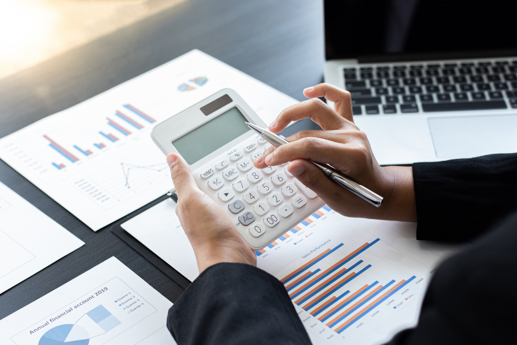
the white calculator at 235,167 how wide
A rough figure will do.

96 millimetres.

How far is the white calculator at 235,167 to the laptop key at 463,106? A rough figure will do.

277 millimetres.

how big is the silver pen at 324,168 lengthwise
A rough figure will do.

130 millimetres.

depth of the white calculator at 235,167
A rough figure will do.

611 millimetres.

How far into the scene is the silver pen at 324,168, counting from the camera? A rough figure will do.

568 millimetres.

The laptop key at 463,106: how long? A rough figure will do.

90 millimetres.

